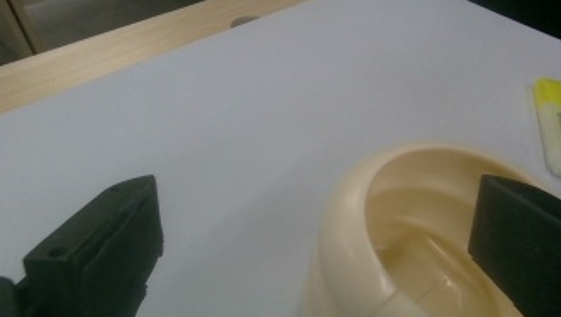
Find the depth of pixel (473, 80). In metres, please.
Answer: 0.361
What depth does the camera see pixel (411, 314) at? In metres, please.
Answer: 0.109
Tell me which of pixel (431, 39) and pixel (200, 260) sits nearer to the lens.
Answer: pixel (200, 260)
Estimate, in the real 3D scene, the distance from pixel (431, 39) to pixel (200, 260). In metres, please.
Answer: 0.344
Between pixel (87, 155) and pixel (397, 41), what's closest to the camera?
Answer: pixel (87, 155)
